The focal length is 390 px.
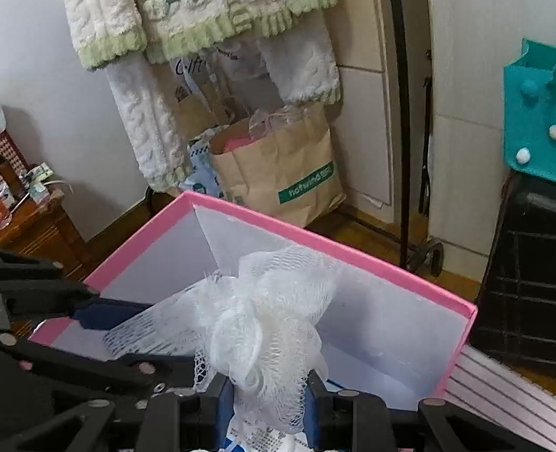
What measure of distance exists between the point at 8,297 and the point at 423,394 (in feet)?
0.815

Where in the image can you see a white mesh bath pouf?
(263, 325)

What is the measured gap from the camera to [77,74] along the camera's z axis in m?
1.140

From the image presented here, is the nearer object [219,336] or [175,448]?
[175,448]

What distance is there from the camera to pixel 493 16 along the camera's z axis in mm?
589

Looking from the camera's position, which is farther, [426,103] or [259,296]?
[426,103]

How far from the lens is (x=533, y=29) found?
0.549m

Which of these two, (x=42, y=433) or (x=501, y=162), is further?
(x=501, y=162)

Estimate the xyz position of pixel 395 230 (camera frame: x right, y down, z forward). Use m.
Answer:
(0.387, 0.006, 1.255)

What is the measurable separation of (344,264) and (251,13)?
2.393 ft

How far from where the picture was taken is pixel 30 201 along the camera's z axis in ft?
2.958

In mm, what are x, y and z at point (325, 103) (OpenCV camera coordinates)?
(134, -350, 1077)

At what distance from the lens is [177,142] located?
864 millimetres

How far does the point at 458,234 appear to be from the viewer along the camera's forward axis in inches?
38.48

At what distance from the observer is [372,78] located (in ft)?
3.257

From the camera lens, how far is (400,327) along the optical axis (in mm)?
208

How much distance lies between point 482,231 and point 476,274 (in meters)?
0.157

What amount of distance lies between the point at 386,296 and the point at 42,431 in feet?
0.575

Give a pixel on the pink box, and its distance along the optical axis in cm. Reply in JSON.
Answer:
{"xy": [322, 241], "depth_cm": 21.3}
